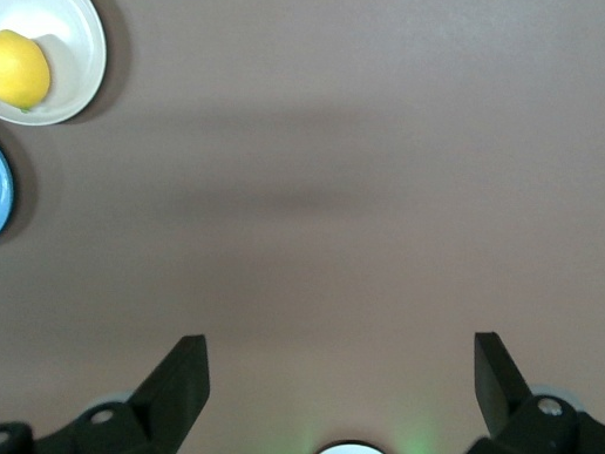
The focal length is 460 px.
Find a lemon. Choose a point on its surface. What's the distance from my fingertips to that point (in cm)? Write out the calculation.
Where the fingertips would meet: at (342, 339), depth ≈ 16.4 cm
Lemon: at (18, 67), depth ≈ 50.0 cm
Forward = object depth - fingertip depth = 50.0 - 16.4 = 33.6 cm
Right of the fingertips ≈ -38.4 cm
Down from the fingertips ≈ -17.9 cm
Straight-line distance = sqrt(forward^2 + right^2 + down^2) = sqrt(33.6^2 + (-38.4)^2 + (-17.9)^2) = 54.1 cm
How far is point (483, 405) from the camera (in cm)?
13.8
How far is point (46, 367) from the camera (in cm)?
66.8
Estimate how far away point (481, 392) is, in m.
0.14
